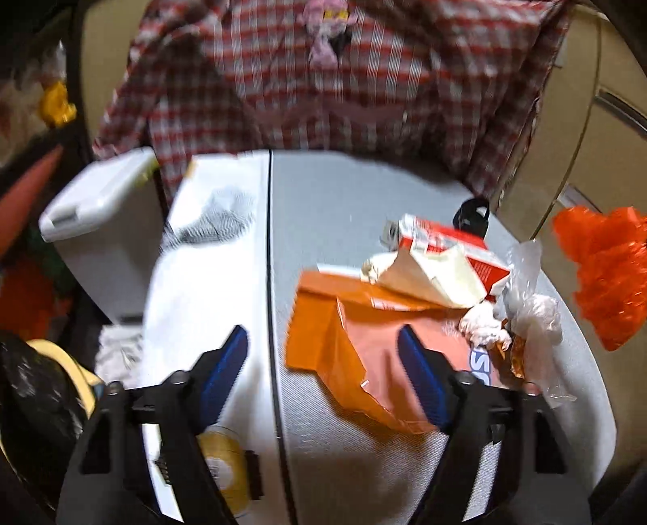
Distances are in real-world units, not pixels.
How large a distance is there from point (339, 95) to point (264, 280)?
36.3cm

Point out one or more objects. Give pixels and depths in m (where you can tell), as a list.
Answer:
- grey table (343, 194): 0.345 m
- black clip (471, 214): 0.313 m
- plaid shirt (323, 101): 0.387 m
- black-lined bin (36, 396)
- flat orange wrapper (343, 335): 0.125 m
- white lidded bin (100, 202)

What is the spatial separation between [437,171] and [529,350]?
42.6 cm

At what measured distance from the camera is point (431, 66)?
263mm

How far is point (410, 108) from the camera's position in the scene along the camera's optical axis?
34.3 centimetres

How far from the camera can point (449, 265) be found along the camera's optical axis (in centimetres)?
18.7

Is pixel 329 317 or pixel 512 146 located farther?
pixel 512 146

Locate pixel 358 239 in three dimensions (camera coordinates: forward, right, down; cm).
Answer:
(27.5, 3.7, -2.6)

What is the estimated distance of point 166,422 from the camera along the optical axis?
0.049 meters

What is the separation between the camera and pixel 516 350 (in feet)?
0.506

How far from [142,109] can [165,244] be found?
32.8 cm

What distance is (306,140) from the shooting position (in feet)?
1.447

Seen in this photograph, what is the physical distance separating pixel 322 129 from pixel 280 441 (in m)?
0.481

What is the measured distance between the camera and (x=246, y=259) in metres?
0.230

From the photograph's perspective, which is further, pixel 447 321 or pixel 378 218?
pixel 378 218

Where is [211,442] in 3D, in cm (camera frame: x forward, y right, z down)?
(11.2, -7.0, 11.1)

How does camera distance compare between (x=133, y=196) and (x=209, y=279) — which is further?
(x=133, y=196)

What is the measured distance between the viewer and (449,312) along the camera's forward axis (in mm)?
180
